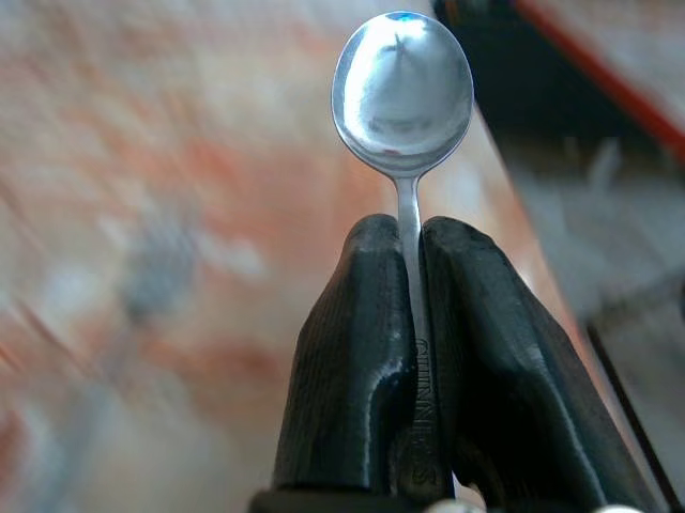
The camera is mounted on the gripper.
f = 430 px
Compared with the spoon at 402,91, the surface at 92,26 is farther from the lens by 0.236 m.
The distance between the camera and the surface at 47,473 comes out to 0.119 m.
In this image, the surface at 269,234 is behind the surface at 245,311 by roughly 0.031 m.
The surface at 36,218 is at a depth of 0.191 m.
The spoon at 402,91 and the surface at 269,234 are 0.094 m apart.
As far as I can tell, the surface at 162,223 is 0.194 m from the camera.
